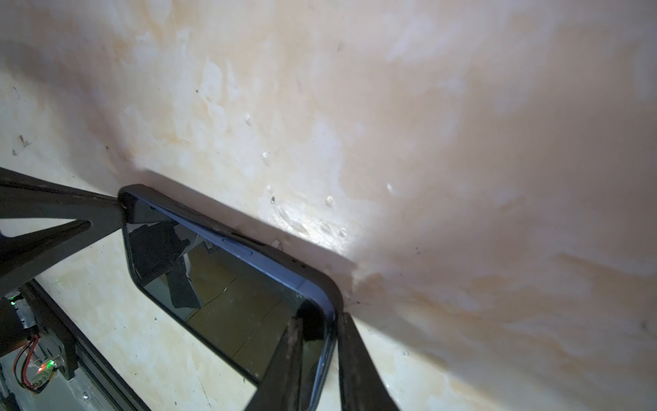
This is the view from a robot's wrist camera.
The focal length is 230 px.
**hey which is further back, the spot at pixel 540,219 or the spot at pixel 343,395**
The spot at pixel 343,395.

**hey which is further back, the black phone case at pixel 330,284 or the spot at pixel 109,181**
The spot at pixel 109,181.

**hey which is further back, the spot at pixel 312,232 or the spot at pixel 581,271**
The spot at pixel 312,232.

